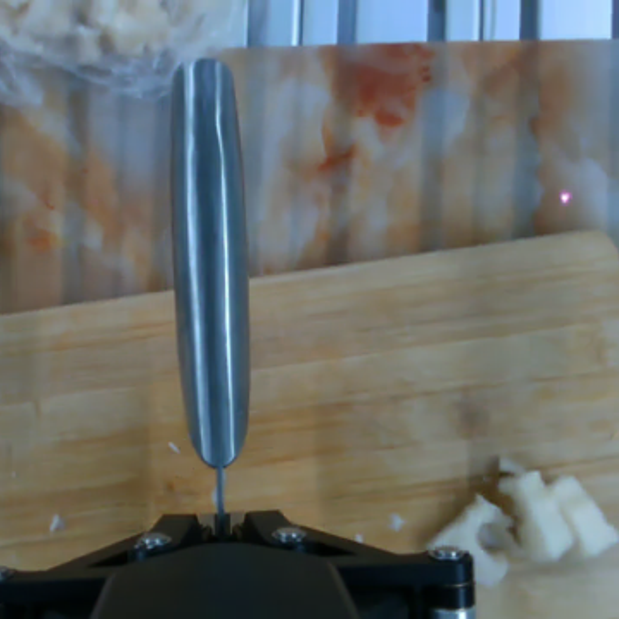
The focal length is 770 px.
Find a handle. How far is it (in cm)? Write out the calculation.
Location: (208, 183)
Edges: (204, 59), (217, 466)
Apparent size = sqrt((217 - 204)**2 + (466 - 59)**2) = 407 px
Actual size ~ 8.6 cm
Depth = focal length * actual size / apparent size = 770 * 8.6 / 407 = 16.3 cm
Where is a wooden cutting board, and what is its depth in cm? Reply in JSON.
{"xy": [446, 360], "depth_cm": 32.7}
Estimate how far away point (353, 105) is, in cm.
35.0
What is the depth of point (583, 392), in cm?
32.3
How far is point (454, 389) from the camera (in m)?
0.327
